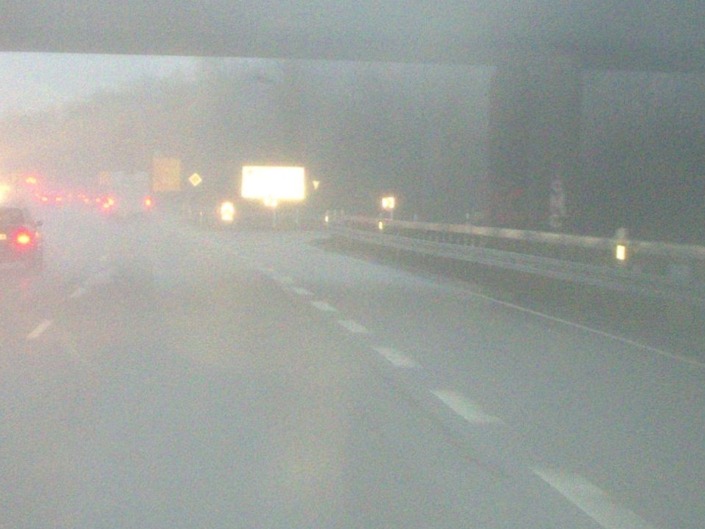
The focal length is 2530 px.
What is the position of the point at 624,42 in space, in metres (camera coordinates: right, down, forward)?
(5.50, -4.45, 51.28)

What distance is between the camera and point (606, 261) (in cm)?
3536

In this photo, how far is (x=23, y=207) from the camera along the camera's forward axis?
50.4 meters

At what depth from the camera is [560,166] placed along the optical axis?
168 feet

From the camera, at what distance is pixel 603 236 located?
35.4 meters

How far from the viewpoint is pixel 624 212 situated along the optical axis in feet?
116

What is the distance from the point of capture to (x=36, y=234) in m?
50.5

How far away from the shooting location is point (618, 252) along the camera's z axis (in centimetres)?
3533

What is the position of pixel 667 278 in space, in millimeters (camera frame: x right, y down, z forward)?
(4377, 195, 35461)

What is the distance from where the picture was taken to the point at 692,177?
35.2m

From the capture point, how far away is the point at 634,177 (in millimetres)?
35495

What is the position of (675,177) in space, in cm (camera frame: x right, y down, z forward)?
(445, -119, 3512)

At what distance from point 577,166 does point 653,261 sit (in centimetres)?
1589
